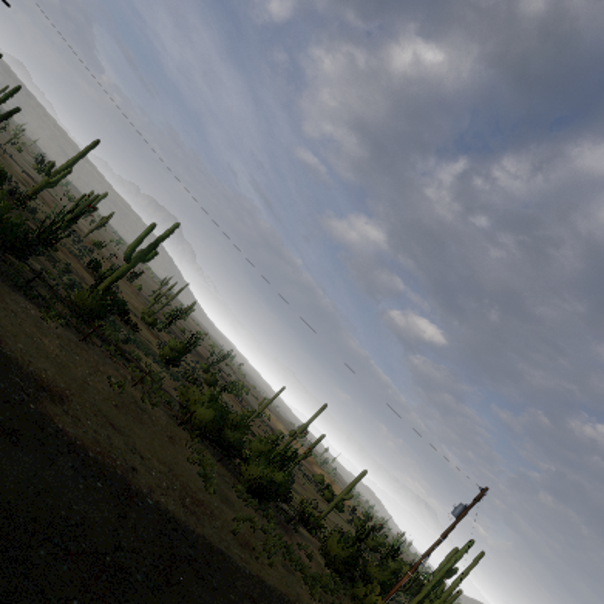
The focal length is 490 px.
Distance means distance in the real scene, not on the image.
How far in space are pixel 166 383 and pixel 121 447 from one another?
2003 centimetres

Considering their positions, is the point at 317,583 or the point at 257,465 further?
the point at 257,465

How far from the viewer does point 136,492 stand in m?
11.3

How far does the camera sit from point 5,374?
1047 cm

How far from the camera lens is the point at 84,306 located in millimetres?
22816

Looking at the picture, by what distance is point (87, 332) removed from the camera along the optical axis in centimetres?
2050

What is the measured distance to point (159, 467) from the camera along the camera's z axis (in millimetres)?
14583

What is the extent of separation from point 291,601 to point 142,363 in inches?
798

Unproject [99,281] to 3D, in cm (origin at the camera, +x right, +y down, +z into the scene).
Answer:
(-1498, -125, 3911)

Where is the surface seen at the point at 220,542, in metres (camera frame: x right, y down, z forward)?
(-2.27, 6.79, 13.49)

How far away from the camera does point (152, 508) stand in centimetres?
1124

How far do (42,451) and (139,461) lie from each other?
4573 millimetres

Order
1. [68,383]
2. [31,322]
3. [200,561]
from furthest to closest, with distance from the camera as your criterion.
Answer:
[31,322]
[68,383]
[200,561]

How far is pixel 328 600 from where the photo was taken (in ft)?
59.8

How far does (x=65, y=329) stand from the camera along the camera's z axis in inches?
735

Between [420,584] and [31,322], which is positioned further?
[420,584]

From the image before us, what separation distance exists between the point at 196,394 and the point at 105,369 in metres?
5.46

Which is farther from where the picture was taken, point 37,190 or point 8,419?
point 37,190

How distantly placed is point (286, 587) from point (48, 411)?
945cm

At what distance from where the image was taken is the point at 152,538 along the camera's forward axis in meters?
9.85

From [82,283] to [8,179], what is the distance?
34809mm

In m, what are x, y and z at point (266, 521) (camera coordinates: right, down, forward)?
(-1.47, 9.34, 20.29)

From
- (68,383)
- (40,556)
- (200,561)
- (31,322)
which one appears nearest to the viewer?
(40,556)
